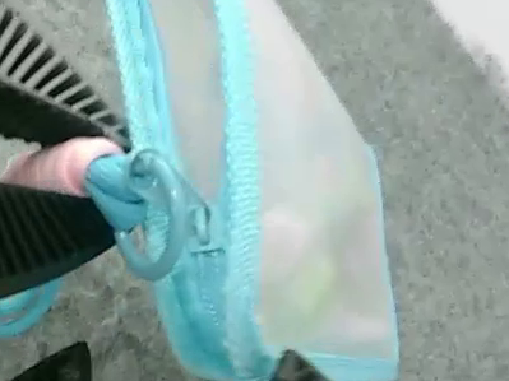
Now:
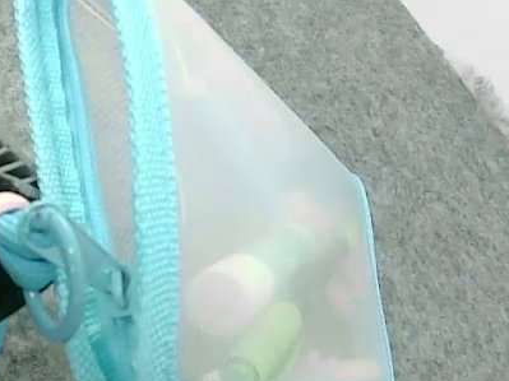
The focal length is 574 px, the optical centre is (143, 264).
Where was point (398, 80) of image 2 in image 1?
[410, 55]
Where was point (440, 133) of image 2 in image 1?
[450, 107]
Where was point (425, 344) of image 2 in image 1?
[429, 307]
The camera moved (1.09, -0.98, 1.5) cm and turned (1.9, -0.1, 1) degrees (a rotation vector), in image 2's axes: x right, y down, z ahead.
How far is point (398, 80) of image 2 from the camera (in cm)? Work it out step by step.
Match in image 1: (410, 55)
Lens distortion: small
With the camera's turn undone = (410, 55) rotated by (-1.9, 0.1, -1) degrees = (405, 72)
Shift in y = 72 − 80 = -8 px, too small to triangulate
Depth by eye ≈ 32.4 cm
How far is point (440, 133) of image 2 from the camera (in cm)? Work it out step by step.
Match in image 1: (450, 107)
Lens distortion: small
With the camera's turn undone = (450, 107) rotated by (-1.9, 0.1, -1) degrees = (446, 122)
Shift in y = 122 − 133 = -11 px
Pixels from centre = 122 − 264 = -142 px
Depth = (focal length × move down − pixels from centre × move ahead) ÷ shift = (574 × (-0.98) − (-142) × 1.5) ÷ (-11) = (-562.52 − (-213)) ÷ (-11) = -349.52 ÷ (-11) = 31.8 cm
